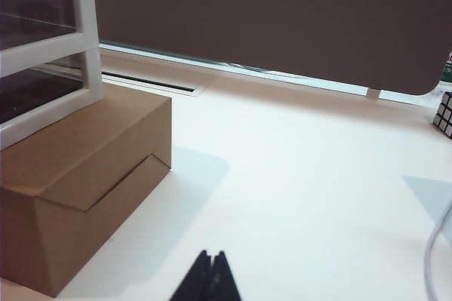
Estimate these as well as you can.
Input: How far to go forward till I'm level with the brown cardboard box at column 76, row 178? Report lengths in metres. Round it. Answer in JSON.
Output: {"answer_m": 0.12}
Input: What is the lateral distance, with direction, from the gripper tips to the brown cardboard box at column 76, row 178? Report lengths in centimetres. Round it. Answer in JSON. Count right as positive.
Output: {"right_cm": -11}
